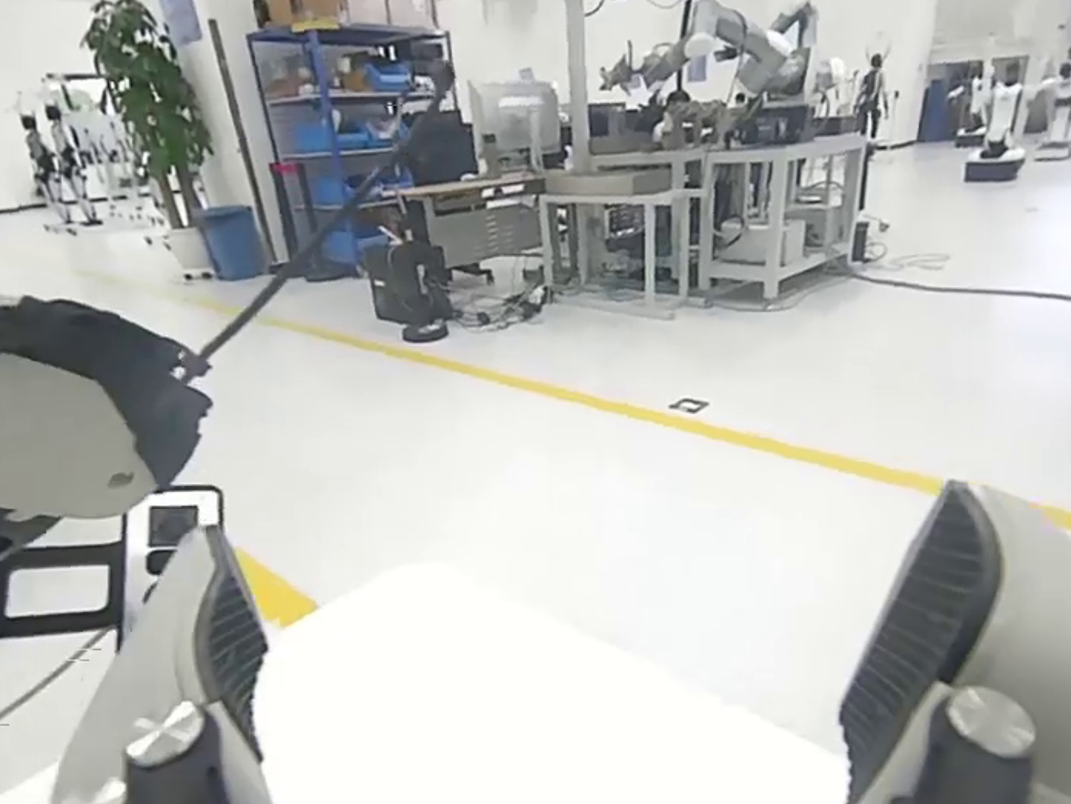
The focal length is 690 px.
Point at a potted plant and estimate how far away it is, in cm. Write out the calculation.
Pixel: (149, 91)
Edge pixels: (121, 120), (191, 88)
Span in pixels = √((191 − 121)² + (120 − 88)²) = 77 px
Physical span ≈ 49.6 cm
Distance = focal length × physical span ÷ span in pixels = 690 × 49.6 ÷ 77 = 444.5 cm
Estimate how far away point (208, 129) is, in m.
4.645
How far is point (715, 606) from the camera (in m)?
1.620
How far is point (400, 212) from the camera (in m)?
3.948
